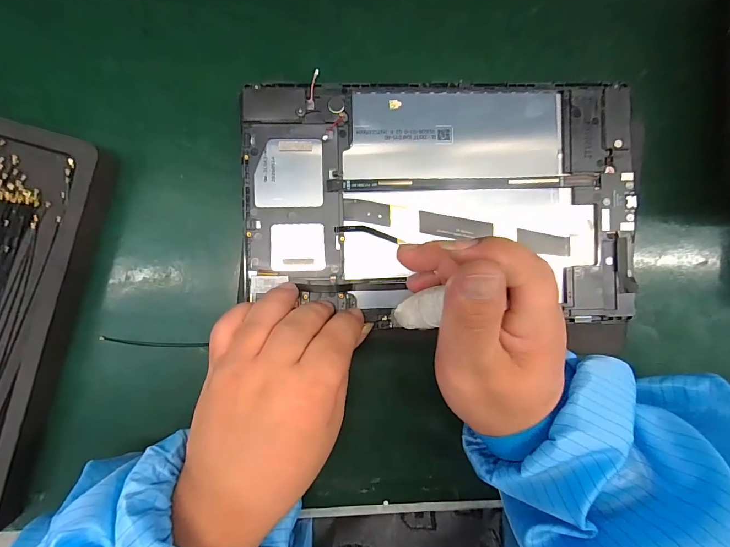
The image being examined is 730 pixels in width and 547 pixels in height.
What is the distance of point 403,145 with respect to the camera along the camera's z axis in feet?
0.747

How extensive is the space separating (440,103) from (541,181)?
7.9cm

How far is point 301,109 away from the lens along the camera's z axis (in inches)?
8.76

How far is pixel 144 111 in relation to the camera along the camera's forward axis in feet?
0.794

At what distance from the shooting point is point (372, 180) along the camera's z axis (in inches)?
8.83

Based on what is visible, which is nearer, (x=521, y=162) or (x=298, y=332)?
(x=298, y=332)

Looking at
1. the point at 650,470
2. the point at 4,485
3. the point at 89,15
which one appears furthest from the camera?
the point at 89,15

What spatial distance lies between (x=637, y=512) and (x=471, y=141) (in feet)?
0.690

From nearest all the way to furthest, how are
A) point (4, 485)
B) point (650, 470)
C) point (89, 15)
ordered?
point (650, 470), point (4, 485), point (89, 15)

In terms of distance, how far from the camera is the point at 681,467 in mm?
152

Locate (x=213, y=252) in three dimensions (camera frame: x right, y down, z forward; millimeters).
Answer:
(-103, -15, 251)

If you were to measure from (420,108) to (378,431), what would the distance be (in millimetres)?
215

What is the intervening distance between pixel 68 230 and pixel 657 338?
39.4 centimetres

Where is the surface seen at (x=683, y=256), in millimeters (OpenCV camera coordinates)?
(228, -12, 257)

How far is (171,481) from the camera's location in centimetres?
17.3

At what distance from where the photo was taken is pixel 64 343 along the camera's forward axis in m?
0.236

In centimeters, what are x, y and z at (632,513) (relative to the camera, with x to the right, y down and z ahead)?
(12.2, 10.9, 16.1)

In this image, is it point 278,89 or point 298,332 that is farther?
point 278,89

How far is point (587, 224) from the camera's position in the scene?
22.9 centimetres

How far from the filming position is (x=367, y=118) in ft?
0.742

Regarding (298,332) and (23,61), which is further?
(23,61)

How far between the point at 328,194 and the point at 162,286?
127mm
